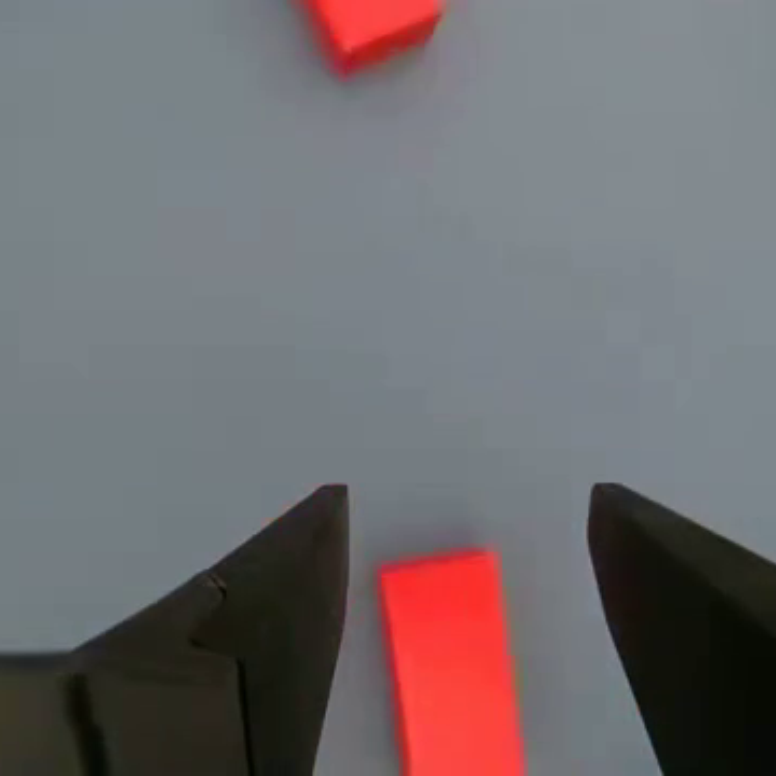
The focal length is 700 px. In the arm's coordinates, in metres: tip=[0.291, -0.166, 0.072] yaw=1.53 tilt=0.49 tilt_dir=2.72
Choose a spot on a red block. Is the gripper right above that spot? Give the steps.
Red block: at (438, 591)
Going straight down, the gripper lands at: (384, 486)
Error right in the picture ~ 0.011 m
Error up in the picture ~ -0.026 m
Picture right, in the arm's axes = (cos(yaw), sin(yaw)) = (cos(1.53), sin(1.53)) = (0.041, 0.999)
Picture up, in the arm's axes = (-sin(yaw), cos(yaw)) = (-0.999, 0.041)
Move = error right * picture right + error up * picture up = 0.011 * (0.041, 0.999) + (-0.026) * (-0.999, 0.041) = (0.026, 0.010) m
Target = tip + move = (0.291, -0.166) + (0.026, 0.010) = (0.317, -0.156) m
Distance to move = sqrt(0.026**2 + 0.010**2) = 0.028 m
Lined up (within 0.02 m)? 0.028 >= 0.02, so no
